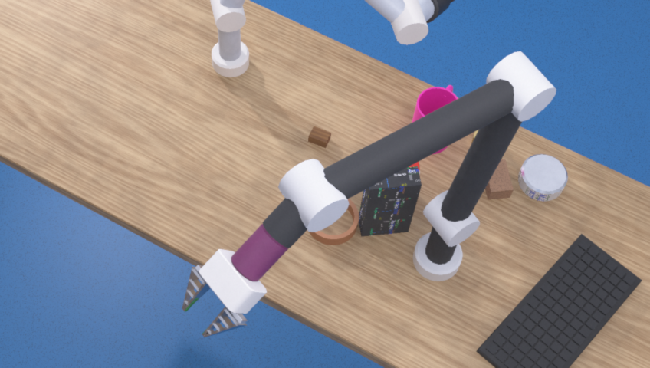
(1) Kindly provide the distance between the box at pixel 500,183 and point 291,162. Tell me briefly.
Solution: Around 38 cm.
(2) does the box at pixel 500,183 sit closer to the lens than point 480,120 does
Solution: no
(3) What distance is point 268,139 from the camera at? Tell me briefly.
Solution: 178 cm.
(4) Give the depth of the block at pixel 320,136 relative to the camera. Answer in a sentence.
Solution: It's roughly 176 cm from the lens.
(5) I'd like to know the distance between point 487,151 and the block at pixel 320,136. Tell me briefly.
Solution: Straight line: 48 cm.
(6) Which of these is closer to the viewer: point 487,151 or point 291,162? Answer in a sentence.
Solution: Point 487,151 is nearer.
